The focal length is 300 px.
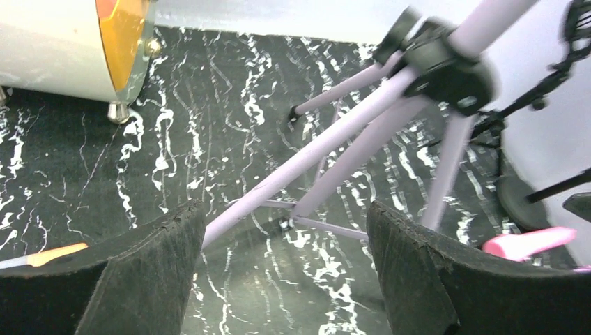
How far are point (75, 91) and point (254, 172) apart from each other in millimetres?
218

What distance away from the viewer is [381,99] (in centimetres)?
16.9

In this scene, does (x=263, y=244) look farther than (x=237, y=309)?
Yes

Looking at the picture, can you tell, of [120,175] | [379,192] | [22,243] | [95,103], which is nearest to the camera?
[22,243]

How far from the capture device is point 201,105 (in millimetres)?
437

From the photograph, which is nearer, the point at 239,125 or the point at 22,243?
the point at 22,243

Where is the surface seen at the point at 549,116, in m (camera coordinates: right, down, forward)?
(0.530, -0.111, 0.608)

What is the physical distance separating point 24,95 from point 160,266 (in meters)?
0.396

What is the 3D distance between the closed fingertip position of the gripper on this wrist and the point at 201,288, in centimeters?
22.5

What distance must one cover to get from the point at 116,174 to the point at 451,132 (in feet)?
1.134

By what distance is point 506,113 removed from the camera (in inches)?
20.57

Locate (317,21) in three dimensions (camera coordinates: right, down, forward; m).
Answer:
(0.054, -0.293, 0.593)

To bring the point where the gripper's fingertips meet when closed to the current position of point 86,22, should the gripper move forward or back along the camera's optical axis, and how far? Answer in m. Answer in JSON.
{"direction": "forward", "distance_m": 0.078}

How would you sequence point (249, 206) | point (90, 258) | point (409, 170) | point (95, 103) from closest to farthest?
point (90, 258) → point (249, 206) → point (95, 103) → point (409, 170)

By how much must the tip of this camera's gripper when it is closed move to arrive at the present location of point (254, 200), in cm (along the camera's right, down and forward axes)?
(-2.2, 0.3, 6.0)

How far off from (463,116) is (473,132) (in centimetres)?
47.7

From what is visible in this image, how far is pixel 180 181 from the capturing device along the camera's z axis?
372mm

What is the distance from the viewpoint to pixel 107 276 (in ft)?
0.230

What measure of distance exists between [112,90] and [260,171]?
199 mm

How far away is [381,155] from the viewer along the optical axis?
51.0cm

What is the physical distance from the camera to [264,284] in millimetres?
347

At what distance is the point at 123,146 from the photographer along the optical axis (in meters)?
0.367

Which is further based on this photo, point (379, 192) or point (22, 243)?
point (379, 192)

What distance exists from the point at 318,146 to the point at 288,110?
0.307 m

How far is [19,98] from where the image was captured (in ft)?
1.156

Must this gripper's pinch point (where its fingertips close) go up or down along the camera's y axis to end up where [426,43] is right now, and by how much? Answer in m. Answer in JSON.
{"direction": "up", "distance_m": 0.085}

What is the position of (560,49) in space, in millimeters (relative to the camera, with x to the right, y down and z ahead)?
(530, -235, 583)
